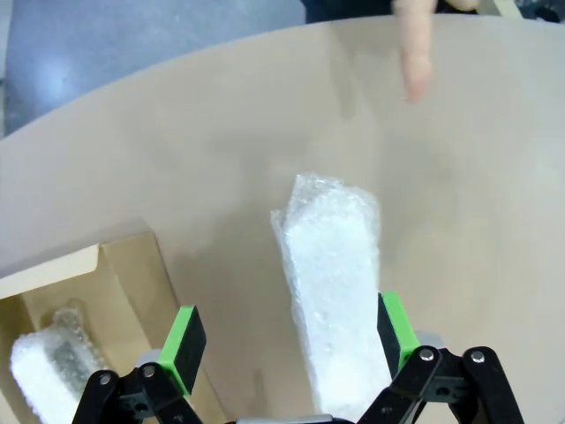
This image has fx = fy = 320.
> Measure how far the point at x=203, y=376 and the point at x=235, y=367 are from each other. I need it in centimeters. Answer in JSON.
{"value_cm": 3.0}
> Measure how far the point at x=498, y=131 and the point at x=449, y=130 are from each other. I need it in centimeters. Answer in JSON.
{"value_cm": 6.2}
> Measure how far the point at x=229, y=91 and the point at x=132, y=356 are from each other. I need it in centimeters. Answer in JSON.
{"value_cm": 25.7}
